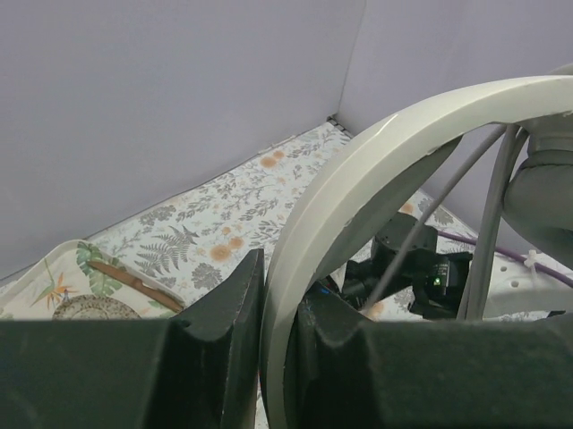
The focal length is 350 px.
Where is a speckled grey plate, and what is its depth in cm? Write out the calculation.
Position in the image: (92, 307)
Endpoints: (57, 307), (130, 307)
Size in pixels = 130 − 57 = 73 px
Actual size ≈ 12.0 cm
Depth = focal length × actual size / size in pixels = 350 × 12.0 / 73 = 57.5 cm
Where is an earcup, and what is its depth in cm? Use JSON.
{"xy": [538, 200], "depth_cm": 12.3}
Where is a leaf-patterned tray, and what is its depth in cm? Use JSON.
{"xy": [63, 277], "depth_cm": 65.5}
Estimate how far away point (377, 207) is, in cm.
10.6
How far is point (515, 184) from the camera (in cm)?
13.1
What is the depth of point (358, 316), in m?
0.081
